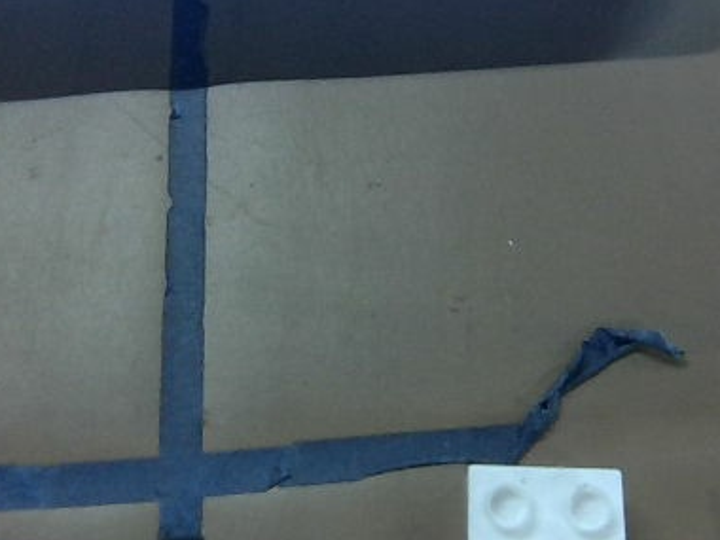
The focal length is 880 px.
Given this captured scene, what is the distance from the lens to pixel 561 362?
0.210 metres

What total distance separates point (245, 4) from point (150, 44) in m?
0.029

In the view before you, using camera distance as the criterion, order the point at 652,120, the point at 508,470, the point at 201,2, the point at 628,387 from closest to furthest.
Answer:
the point at 508,470 → the point at 628,387 → the point at 652,120 → the point at 201,2

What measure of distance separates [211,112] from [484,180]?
3.02 inches

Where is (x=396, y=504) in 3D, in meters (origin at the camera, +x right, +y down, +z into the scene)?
(0.009, 0.053, 0.201)

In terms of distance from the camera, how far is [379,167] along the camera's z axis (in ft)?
0.758

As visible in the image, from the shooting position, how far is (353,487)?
0.203 m

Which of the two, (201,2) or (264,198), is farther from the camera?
(201,2)

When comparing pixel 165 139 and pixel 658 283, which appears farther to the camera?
pixel 165 139

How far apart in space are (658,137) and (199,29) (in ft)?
0.430

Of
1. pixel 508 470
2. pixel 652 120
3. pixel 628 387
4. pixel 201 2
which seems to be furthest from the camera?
pixel 201 2

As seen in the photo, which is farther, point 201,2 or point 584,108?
point 201,2

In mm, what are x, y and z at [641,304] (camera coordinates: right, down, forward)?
(69, 8, 213)

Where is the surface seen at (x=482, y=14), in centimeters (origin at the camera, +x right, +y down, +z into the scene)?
(3.5, -7.3, 24.5)

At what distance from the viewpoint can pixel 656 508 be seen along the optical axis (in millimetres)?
197

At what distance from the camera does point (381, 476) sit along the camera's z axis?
0.204m

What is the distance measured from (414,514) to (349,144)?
96mm

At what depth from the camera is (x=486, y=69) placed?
9.41 inches

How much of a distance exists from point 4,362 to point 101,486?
40 millimetres

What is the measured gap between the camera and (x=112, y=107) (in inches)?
9.57

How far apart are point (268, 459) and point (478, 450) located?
0.049 metres

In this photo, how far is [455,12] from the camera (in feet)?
0.808

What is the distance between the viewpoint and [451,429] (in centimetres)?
20.6
